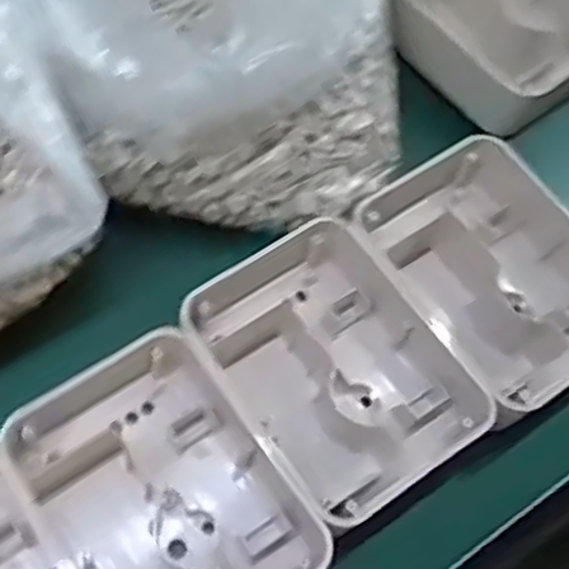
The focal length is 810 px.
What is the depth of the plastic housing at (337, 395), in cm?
39.1
